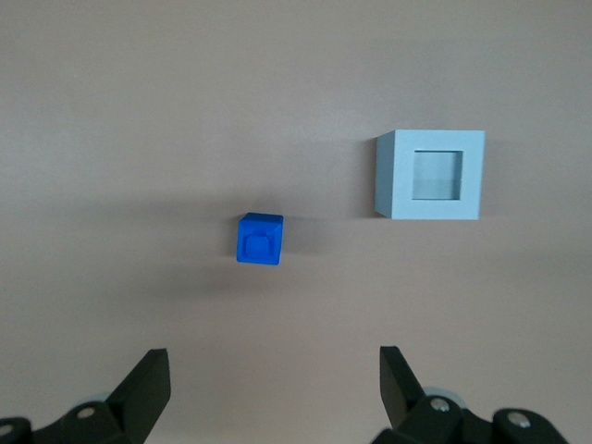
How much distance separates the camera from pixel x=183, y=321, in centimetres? About 45.6 centimetres from the camera.
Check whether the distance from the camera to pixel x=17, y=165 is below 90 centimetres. yes
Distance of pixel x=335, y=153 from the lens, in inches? Somewhere near 16.9 inches.
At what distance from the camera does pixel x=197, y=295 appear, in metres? 0.452 metres or so.
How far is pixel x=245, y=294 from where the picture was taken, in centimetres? 45.2 centimetres.
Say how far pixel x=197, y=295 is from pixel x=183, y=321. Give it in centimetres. Estimated: 3.9 centimetres.
